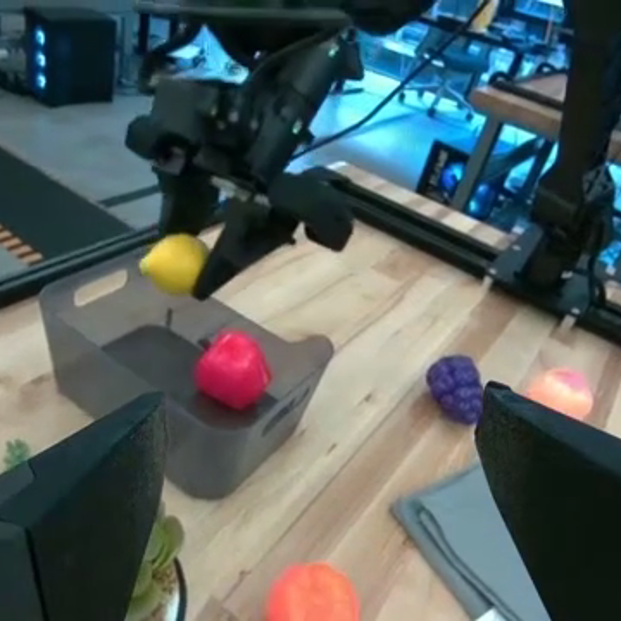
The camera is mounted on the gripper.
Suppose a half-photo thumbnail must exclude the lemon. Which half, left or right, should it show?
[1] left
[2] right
[2] right
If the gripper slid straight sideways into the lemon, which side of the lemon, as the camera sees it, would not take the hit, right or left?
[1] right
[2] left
[2] left
